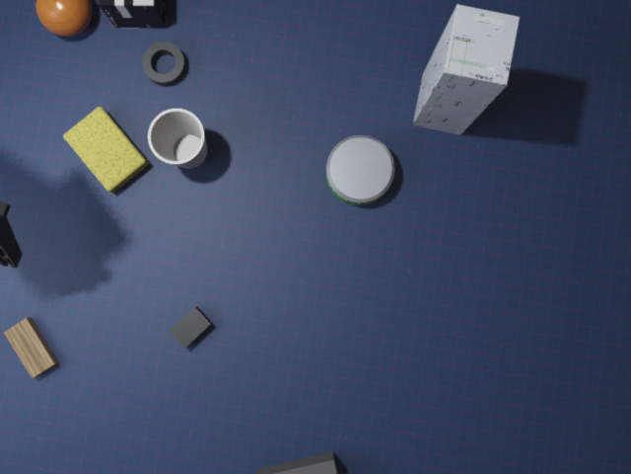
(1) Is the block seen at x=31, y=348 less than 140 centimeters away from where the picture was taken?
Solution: Yep
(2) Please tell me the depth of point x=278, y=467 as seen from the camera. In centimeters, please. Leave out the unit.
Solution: 82.3
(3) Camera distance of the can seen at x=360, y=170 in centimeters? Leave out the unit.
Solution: 83.6
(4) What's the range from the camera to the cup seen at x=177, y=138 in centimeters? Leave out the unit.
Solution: 86.9
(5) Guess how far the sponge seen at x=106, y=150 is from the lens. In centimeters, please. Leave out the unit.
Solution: 84.6
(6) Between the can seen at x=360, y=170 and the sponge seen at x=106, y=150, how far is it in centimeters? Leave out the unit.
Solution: 31.9
